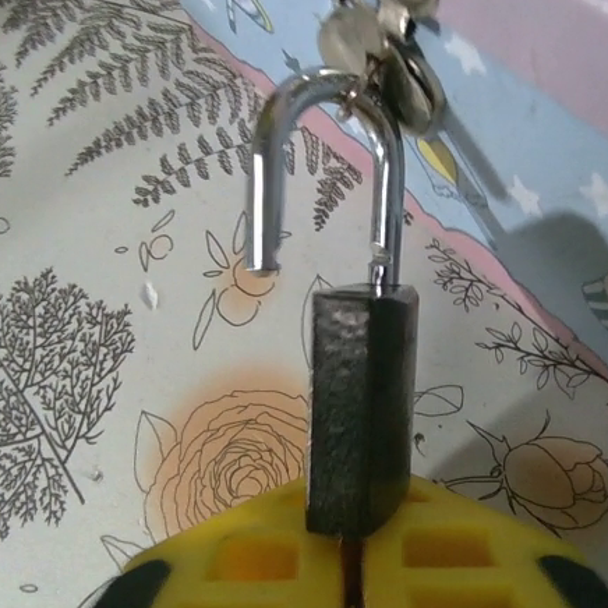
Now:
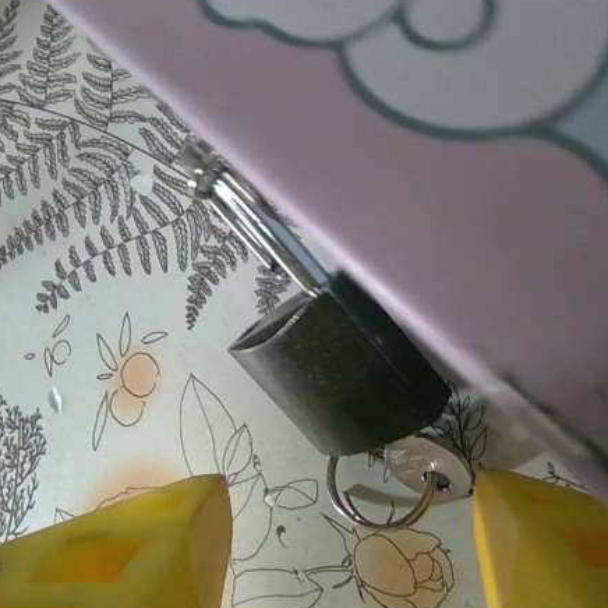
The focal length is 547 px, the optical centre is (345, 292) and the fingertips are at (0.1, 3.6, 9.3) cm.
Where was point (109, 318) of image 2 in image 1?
[222, 216]
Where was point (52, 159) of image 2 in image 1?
[164, 61]
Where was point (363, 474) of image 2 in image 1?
[514, 383]
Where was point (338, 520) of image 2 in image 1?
[485, 428]
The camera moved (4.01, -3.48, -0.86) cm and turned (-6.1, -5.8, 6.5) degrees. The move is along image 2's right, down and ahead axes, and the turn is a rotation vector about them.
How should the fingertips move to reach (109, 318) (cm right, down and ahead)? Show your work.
Match in image 1: (222, 216)
Lens distortion: small
Without the rotation = (222, 216) rotated by (6.1, 5.8, -6.5) degrees = (266, 169)
Shift in x = 266 - 109 = 157 px
Pixels from centre = 266 - 345 = -79 px
Depth = (focal length * move right - pixels from centre * move ahead) / shift = (547 * 4.01 - (-79) * (-0.86)) / 157 = (2193.47 - 67.94) / 157 = 2125.53 / 157 = 13.5 cm
Right of the camera = (x - centre x) * depth / focal length = (109 - 345) * 13.5 / 547 = -5.8 cm
Down from the camera = (y - centre y) * depth / focal length = (318 - 292) * 13.5 / 547 = 0.6 cm
Offset = (right, down, depth) - fingertips = (-5.8, 0.6, 13.5) - (0.1, 3.6, 9.3) = (-5.9, -3.0, 4.2) cm
Between the fingers? no
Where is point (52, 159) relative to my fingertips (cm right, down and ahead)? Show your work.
Match in image 1: (164, 61)
Lens distortion: small
Without the rotation = (164, 61) rotated by (6.1, 5.8, -6.5) degrees = (188, 17)
Shift in y = 17 - 159 = -142 px
Pixels from centre = 17 - 292 = -275 px
Depth = (focal length * move down - pixels from centre * move ahead) / shift = (547 * (-3.48) - (-275) * (-0.86)) / (-142) = (-1903.56 - 236.5) / (-142) = -2140.06 / (-142) = 15.1 cm
Right of the camera = (x - centre x) * depth / focal length = (52 - 345) * 15.1 / 547 = -8.1 cm
Down from the camera = (y - centre y) * depth / focal length = (159 - 292) * 15.1 / 547 = -3.7 cm
Offset = (right, down, depth) - fingertips = (-8.1, -3.7, 15.1) - (0.1, 3.6, 9.3) = (-8.2, -7.3, 5.8) cm
Between the fingers? no
